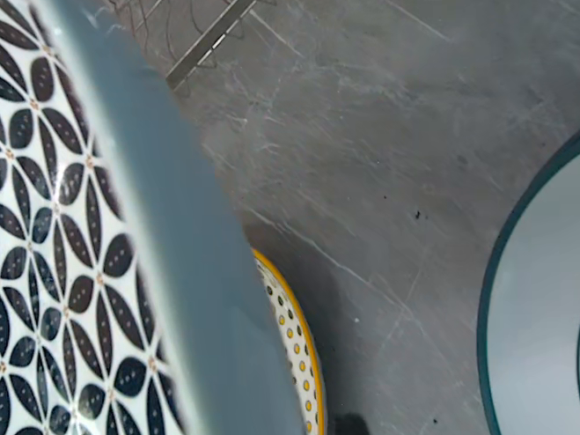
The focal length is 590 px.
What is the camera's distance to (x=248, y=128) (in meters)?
0.465

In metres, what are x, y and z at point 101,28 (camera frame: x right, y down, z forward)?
(-0.025, -0.024, 0.078)

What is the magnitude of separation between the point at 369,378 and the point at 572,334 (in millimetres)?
140

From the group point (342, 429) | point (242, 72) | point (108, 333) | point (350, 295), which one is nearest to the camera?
point (342, 429)

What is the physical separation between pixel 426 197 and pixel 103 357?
226 millimetres

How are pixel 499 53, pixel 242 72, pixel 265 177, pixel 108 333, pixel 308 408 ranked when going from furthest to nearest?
pixel 242 72 → pixel 265 177 → pixel 308 408 → pixel 499 53 → pixel 108 333

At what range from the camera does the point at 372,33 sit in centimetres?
38.5

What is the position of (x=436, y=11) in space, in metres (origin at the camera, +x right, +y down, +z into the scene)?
(0.091, -0.120, 0.350)

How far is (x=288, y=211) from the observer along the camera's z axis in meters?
0.426

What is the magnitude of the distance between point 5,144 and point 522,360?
0.692 feet

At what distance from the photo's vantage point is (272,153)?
0.443 meters

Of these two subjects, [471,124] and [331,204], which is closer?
[471,124]

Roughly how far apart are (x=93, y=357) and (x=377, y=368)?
0.222 m

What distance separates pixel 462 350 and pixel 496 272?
0.246 ft

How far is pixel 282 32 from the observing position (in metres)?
0.449

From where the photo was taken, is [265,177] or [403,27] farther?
[265,177]

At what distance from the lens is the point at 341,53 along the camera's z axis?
0.402m

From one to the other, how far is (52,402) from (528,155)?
0.240 meters

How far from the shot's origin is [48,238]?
0.176 metres

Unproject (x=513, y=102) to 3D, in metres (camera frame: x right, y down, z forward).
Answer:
(0.121, -0.059, 0.311)

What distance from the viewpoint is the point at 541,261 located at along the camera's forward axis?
0.253 meters

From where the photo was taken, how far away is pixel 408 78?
0.361 metres
